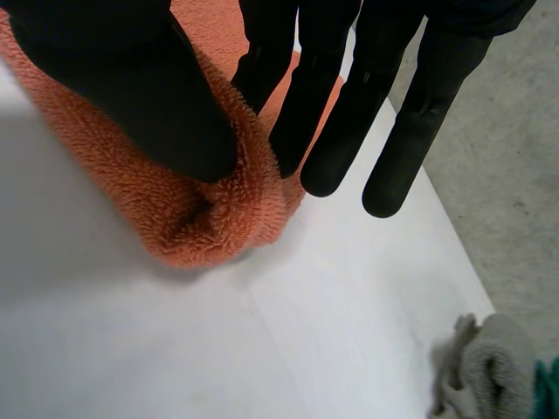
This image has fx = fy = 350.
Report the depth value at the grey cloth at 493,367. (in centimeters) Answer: 25.1 cm
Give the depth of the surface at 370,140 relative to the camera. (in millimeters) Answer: 425 mm
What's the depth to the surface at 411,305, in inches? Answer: 12.4 in
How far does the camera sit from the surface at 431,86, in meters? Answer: 0.114 m
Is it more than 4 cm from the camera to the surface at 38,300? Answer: yes
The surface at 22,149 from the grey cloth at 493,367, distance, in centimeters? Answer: 31.4 cm
